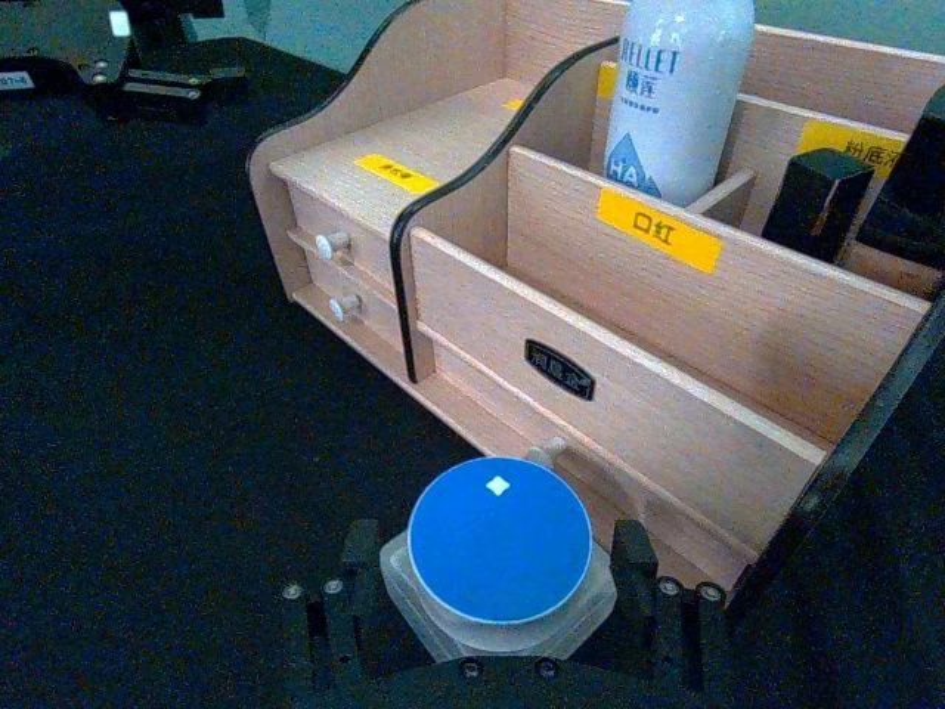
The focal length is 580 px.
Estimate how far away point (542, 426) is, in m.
0.234
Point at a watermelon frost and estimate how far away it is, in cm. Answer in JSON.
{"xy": [501, 551], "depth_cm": 16.4}
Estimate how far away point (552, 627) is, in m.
0.164
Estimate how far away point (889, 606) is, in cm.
20.2
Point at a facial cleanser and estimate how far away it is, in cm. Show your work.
Location: (678, 96)
Opposite edges: (616, 76), (733, 107)
Apparent size = √((733 - 616)² + (107 - 76)²) = 121 px
Actual size ≈ 4.3 cm
Distance = focal length · actual size / apparent size = 580 · 4.3 / 121 = 20.6 cm
